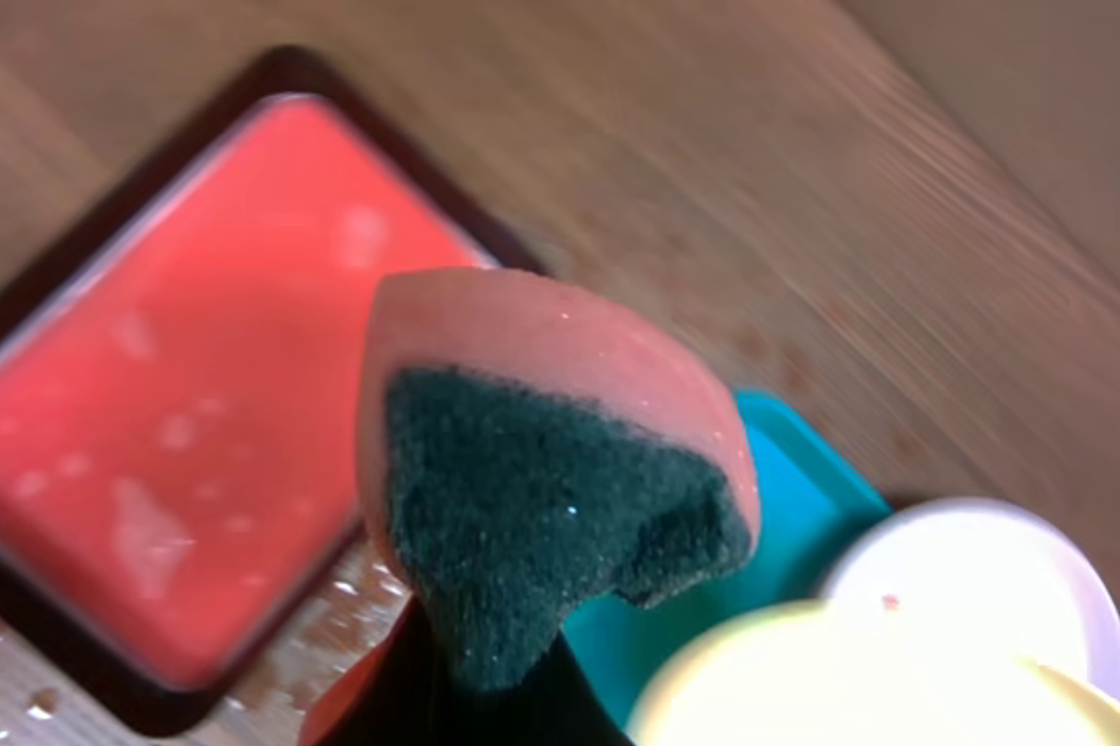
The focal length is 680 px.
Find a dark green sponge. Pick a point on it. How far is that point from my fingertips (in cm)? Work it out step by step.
Where the fingertips would meet: pixel (467, 615), depth ≈ 9.5 cm
Dark green sponge: pixel (557, 510), depth ≈ 7.4 cm
Forward = object depth - fingertip depth = 7.4 - 9.5 = -2.1 cm
Right of the fingertips ≈ 1.0 cm
Down from the fingertips ≈ -1.9 cm
Total distance = sqrt(forward^2 + right^2 + down^2) = sqrt((-2.1)^2 + 1.0^2 + (-1.9)^2) = 3.0 cm
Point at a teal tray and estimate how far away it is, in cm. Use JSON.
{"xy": [819, 501], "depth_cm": 37.9}
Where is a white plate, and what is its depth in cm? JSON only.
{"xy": [967, 562], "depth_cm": 36.8}
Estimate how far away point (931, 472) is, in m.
0.400
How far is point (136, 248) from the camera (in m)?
0.321
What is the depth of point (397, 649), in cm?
7.2
